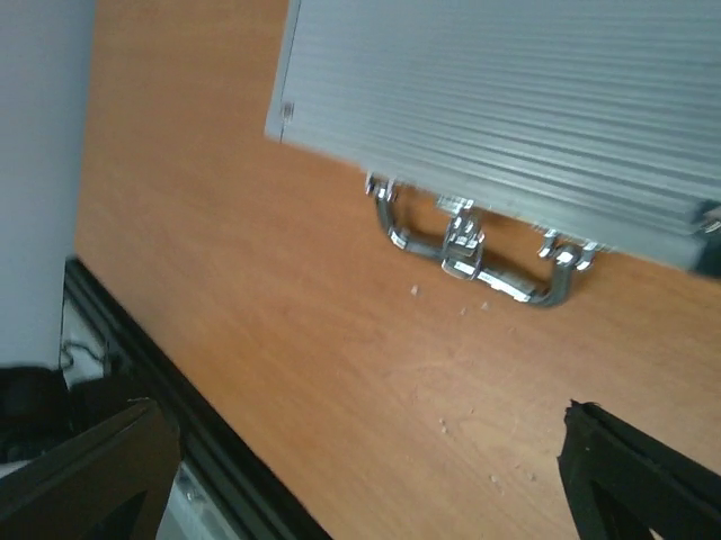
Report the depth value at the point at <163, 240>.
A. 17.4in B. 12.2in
A.
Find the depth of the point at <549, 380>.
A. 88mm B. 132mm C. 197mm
C.
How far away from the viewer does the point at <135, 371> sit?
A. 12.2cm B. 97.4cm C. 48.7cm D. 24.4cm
C.
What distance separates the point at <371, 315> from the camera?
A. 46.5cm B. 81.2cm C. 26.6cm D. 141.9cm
C.
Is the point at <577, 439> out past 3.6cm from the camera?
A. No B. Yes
B.
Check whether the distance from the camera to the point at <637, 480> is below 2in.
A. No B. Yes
A.
